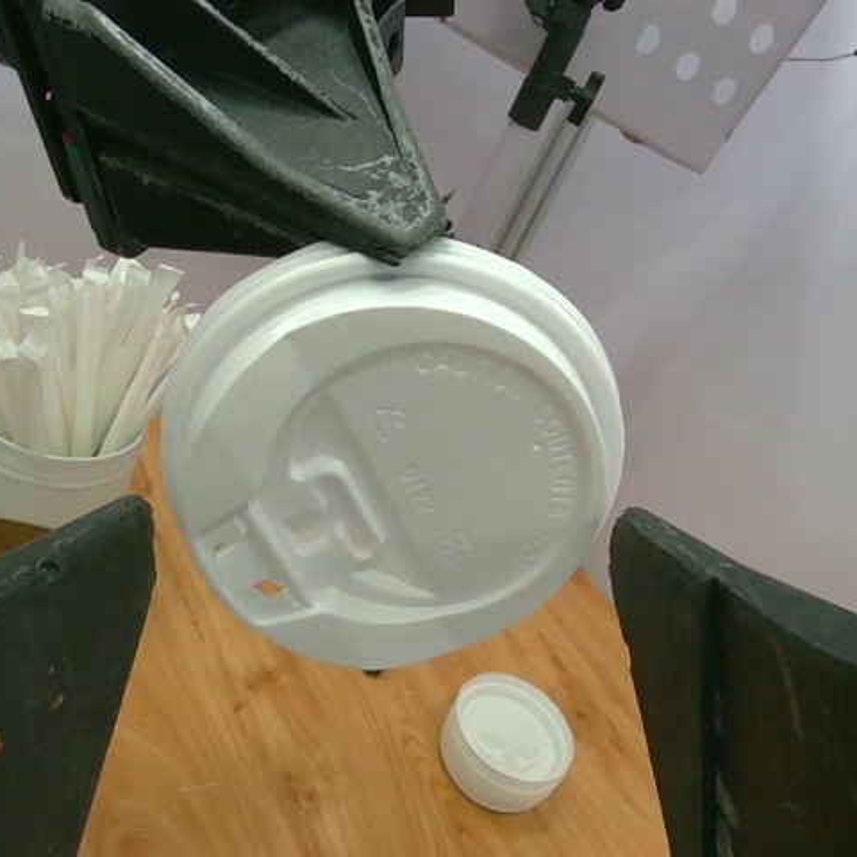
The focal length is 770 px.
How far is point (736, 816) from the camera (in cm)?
9.1
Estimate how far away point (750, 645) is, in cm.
8.6
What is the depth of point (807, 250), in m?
0.68
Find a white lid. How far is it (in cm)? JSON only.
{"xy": [395, 424], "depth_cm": 13.2}
